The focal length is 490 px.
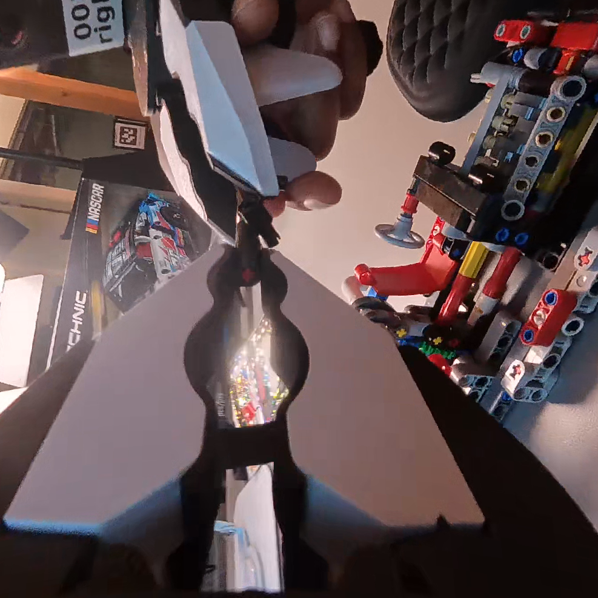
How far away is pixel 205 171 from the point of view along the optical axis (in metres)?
0.182

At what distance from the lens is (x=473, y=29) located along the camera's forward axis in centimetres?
24.5

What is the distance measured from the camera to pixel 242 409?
0.599 m

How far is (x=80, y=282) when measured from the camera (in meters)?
0.673

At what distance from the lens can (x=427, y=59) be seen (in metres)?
0.281

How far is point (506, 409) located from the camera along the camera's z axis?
8.72 inches

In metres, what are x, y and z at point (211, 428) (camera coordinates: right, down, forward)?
(-0.015, 0.021, 0.078)

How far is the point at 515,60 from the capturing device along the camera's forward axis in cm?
20.4

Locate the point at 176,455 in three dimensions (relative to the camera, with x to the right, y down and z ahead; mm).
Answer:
(-19, 24, 72)

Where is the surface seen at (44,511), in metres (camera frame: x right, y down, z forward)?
(-0.035, 0.029, 0.062)

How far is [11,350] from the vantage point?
2.340 ft

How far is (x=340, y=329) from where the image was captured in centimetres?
10.1
